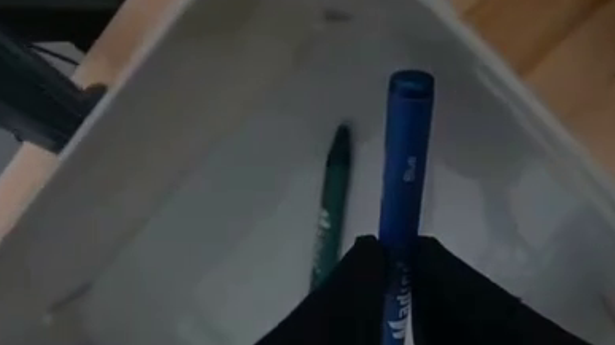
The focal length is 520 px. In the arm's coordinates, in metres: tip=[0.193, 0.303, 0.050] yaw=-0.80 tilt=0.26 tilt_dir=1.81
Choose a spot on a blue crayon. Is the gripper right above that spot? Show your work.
Blue crayon: pixel (406, 159)
Where the gripper would land: (432, 196)
Error right in the image ≈ 0.002 m
Error up in the image ≈ 0.026 m
Image right, in the arm's axes = (cos(yaw), sin(yaw)) = (cos(-0.80), sin(-0.80)) = (0.697, -0.717)
Image up, in the arm's axes = (-sin(yaw), cos(yaw)) = (0.717, 0.697)
Move = error right × image right + error up × image up = 0.002 × (0.697, -0.717) + 0.026 × (0.717, 0.697) = (0.020, 0.017) m
New position = tip + move = (0.193, 0.303) + (0.020, 0.017) = (0.213, 0.320) m
Distance to move = √(0.020² + 0.017²) = 0.026 m
Lined up (within 0.02 m)? 0.026 ≥ 0.02, so no
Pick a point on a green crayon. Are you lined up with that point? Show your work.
Green crayon: pixel (329, 205)
Where the gripper would land: (432, 196)
Error right in the image ≈ -0.034 m
Error up in the image ≈ -0.003 m
Image right, in the arm's axes = (cos(yaw), sin(yaw)) = (cos(-0.80), sin(-0.80)) = (0.697, -0.717)
Image up, in the arm's axes = (-sin(yaw), cos(yaw)) = (0.717, 0.697)
Move = error right × image right + error up × image up = -0.034 × (0.697, -0.717) + (-0.003) × (0.717, 0.697) = (-0.026, 0.022) m
New position = tip + move = (0.193, 0.303) + (-0.026, 0.022) = (0.167, 0.325) m
Distance to move = √((-0.026)² + 0.022²) = 0.034 m
Lined up (within 0.02 m)? 0.034 ≥ 0.02, so no
